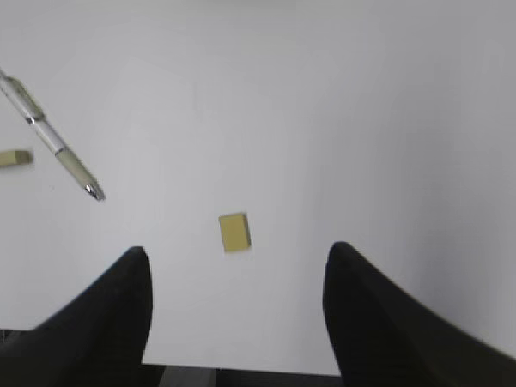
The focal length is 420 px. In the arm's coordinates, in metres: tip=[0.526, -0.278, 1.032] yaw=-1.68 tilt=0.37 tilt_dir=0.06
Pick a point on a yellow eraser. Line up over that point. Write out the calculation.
Yellow eraser: pixel (234, 232)
Spot straight below the gripper: (251, 202)
Gap right in the image ≈ -0.014 m
Gap up in the image ≈ -0.026 m
Image right, in the arm's axes = (cos(yaw), sin(yaw)) = (cos(-1.68), sin(-1.68)) = (-0.109, -0.994)
Image up, in the arm's axes = (-sin(yaw), cos(yaw)) = (0.994, -0.109)
Move = gap right × image right + gap up × image up = -0.014 × (-0.109, -0.994) + (-0.026) × (0.994, -0.109) = (-0.024, 0.017) m
Target = tip + move = (0.526, -0.278) + (-0.024, 0.017) = (0.502, -0.261) m
Distance to move = √((-0.024)² + 0.017²) = 0.029 m
Lined up before moving (within 0.02 m)? 0.029 ≥ 0.02, so no
